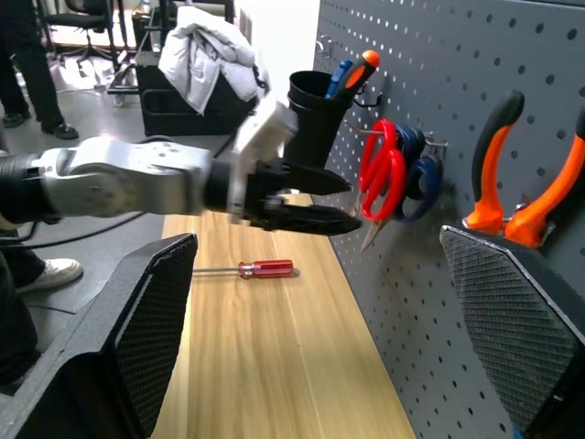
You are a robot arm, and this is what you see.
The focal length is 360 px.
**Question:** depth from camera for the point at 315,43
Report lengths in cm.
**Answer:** 62.4 cm

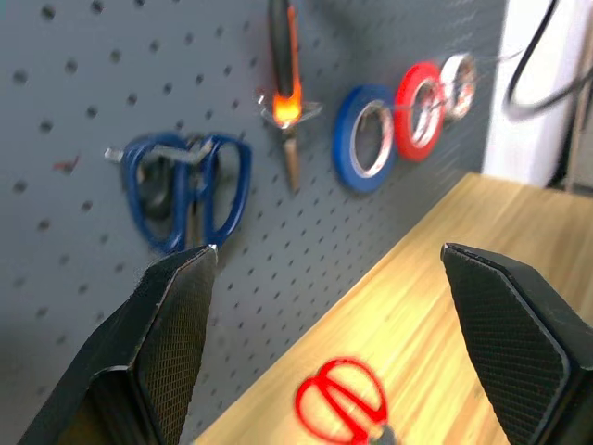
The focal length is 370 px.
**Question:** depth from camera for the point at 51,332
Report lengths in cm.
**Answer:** 23.0 cm

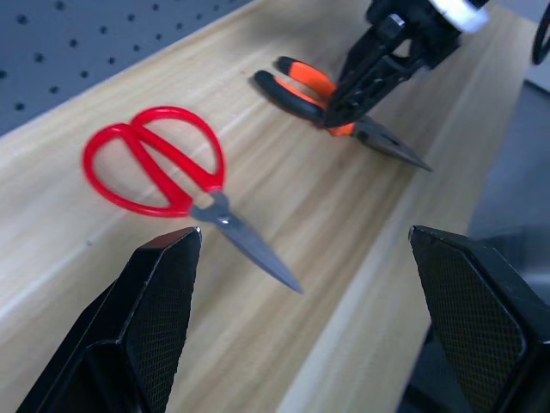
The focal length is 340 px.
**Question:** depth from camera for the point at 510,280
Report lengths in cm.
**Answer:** 6.8 cm

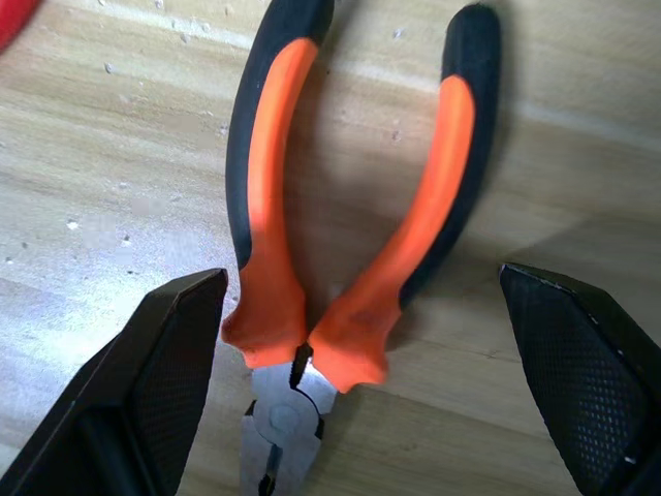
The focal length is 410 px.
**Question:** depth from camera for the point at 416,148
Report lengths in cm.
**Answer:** 10.3 cm

